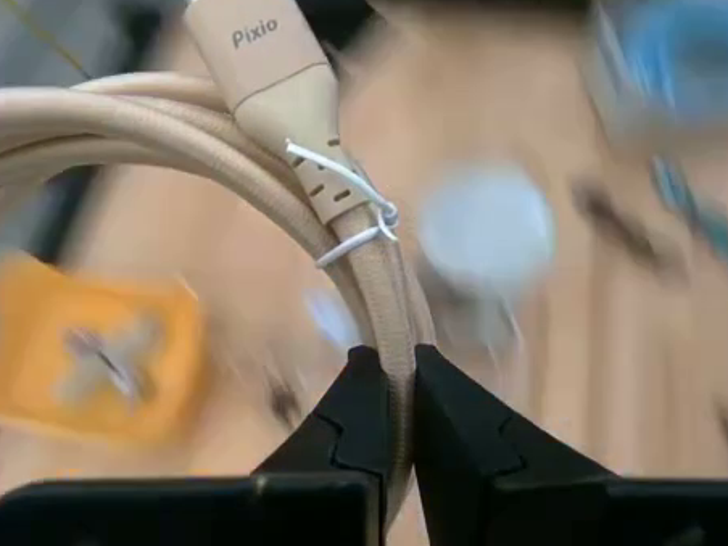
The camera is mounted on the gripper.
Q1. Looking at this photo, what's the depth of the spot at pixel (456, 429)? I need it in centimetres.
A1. roughly 7.0 centimetres

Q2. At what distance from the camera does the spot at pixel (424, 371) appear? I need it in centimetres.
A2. roughly 9.2 centimetres

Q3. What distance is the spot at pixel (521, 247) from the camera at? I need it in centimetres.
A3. roughly 35.7 centimetres

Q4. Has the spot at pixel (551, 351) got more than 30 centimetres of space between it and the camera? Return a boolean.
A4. true

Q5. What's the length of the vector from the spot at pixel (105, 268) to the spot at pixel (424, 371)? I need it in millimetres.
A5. roughly 528 millimetres

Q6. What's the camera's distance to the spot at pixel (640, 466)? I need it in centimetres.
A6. roughly 45.3 centimetres

